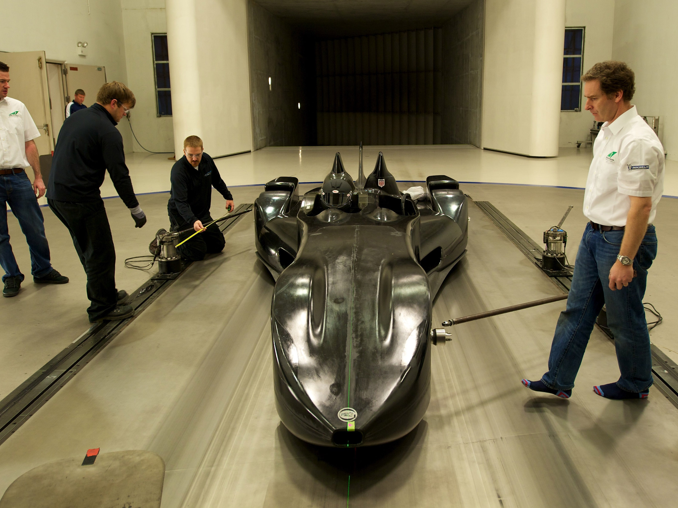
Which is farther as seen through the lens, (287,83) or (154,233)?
(287,83)

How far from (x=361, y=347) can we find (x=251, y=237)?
449cm

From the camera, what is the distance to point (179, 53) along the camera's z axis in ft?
44.5

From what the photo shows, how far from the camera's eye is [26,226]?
5.09 metres

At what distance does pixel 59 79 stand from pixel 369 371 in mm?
13962

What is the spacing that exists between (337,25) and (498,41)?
28.2ft

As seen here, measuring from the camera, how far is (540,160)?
13752mm

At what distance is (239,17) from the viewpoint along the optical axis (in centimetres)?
1568

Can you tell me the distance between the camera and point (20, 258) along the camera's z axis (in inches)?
246

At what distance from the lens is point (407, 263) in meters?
3.16

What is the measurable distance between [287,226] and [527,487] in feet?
9.83

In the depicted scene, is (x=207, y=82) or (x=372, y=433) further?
(x=207, y=82)

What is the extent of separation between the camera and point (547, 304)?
15.6 feet

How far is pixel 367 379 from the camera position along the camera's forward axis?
101 inches

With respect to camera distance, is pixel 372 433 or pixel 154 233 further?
pixel 154 233

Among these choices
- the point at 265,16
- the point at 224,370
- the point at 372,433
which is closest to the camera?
the point at 372,433

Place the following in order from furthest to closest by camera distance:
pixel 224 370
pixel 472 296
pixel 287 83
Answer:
1. pixel 287 83
2. pixel 472 296
3. pixel 224 370

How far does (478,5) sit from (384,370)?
16705mm

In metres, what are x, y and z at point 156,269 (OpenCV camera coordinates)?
(-1.89, 0.16, 5.83)

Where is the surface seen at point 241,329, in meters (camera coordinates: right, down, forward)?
(-0.76, 0.58, 4.35)

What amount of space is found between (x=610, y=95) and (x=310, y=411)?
2073 mm

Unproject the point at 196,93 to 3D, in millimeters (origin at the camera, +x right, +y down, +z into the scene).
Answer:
(-3485, -3929, 13743)

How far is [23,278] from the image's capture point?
518 centimetres
